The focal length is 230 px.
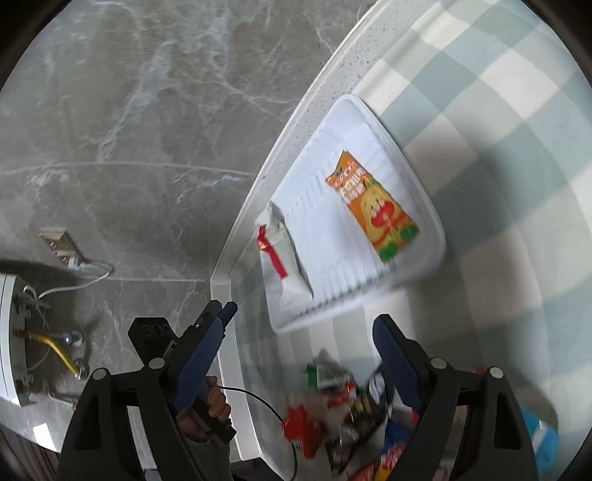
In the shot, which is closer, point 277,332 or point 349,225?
point 349,225

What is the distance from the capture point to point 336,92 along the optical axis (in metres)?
0.197

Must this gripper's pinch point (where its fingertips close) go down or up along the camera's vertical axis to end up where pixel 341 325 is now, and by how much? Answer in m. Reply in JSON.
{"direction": "down", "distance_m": 0.041}

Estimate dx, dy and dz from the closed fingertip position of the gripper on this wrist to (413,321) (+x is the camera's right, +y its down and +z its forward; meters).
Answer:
(0.095, 0.017, 0.033)

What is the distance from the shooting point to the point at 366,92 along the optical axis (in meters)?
0.187

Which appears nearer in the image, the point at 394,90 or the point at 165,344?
the point at 394,90

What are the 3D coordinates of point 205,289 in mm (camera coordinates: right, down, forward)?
(-287, 105, 669)

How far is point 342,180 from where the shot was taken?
22.3 cm

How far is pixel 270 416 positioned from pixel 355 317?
1.148 ft

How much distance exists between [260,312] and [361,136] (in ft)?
1.195

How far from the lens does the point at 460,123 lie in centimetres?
11.8

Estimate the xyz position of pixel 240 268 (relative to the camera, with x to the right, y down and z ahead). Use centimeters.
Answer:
(-13.9, 3.1, 55.4)

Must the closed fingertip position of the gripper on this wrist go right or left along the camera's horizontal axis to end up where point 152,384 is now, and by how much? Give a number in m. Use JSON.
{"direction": "left", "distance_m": 0.049}

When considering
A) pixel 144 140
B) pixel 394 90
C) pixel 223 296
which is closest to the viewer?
pixel 394 90

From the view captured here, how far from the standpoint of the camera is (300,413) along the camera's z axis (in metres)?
0.236

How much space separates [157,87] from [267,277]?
0.309m

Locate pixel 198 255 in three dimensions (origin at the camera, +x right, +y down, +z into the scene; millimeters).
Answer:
(-238, -1, 519)

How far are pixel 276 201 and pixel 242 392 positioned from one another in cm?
52.7

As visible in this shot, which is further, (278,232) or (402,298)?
(278,232)

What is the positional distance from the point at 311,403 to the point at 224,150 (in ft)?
1.219

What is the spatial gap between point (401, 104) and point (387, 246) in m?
0.141

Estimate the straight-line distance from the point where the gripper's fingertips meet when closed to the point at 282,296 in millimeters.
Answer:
190

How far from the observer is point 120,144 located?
0.642 feet

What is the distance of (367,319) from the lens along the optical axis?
0.677ft

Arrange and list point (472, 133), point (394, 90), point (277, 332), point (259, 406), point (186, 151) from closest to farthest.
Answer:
point (472, 133) < point (394, 90) < point (186, 151) < point (277, 332) < point (259, 406)

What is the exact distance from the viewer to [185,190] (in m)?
0.313

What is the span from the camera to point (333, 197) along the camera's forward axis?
258 mm
